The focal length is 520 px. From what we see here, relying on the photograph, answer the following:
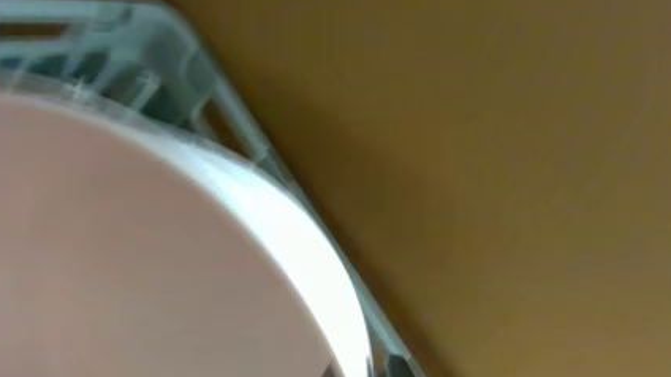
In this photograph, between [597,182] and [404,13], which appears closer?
[597,182]

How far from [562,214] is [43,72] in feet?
1.29

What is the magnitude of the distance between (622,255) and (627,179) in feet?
0.20

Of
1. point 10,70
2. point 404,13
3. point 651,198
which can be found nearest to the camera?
point 10,70

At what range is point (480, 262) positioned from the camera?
0.45 metres

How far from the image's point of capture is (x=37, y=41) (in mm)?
333

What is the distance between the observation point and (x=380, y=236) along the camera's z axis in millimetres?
483

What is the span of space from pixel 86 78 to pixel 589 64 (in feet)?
1.21

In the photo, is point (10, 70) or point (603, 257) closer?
point (10, 70)

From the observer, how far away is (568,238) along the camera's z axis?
1.325 ft

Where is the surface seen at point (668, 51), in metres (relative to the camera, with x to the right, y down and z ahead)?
(0.226, -0.093, 0.336)

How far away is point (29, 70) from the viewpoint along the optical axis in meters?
0.35

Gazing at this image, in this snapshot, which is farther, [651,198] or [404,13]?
[404,13]

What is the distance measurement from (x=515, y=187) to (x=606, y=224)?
0.244 ft

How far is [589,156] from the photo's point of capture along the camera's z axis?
1.245 ft

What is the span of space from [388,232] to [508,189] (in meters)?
0.12

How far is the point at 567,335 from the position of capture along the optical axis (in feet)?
1.39

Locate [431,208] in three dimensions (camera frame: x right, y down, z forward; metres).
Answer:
(0.085, 0.018, 0.452)

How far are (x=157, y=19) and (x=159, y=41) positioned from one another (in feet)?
0.06

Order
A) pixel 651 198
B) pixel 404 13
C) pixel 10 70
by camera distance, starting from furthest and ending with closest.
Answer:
pixel 404 13 → pixel 651 198 → pixel 10 70

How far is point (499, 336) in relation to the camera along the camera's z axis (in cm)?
45.2

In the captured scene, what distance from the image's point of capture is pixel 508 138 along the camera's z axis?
0.40 m

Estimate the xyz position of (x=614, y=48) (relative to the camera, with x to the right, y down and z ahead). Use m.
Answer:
(0.197, -0.099, 0.352)
